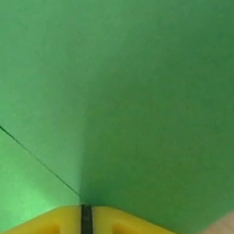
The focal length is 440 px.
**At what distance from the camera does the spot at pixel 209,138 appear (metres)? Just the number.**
0.072

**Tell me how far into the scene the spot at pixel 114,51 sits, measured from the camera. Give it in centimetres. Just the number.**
7.0

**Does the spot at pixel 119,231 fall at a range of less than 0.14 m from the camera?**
Yes

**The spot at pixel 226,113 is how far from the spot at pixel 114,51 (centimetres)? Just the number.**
2.0

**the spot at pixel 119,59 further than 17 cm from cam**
No

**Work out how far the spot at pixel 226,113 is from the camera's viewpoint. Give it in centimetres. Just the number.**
6.8

